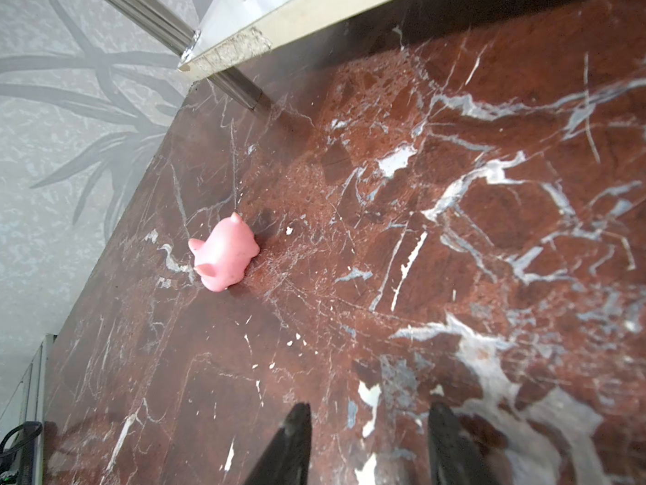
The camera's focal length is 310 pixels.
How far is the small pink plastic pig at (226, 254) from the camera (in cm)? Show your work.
Real size: about 3.3 cm
Opposite edges: (212, 232), (241, 279)
Size in the image = sqrt((241 - 212)^2 + (279 - 232)^2) = 55 px
Depth = focal length * real size / size in the image = 310 * 3.3 / 55 = 18.6 cm
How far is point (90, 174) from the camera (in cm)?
54.7
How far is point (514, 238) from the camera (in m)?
0.105
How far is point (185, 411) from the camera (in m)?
0.189
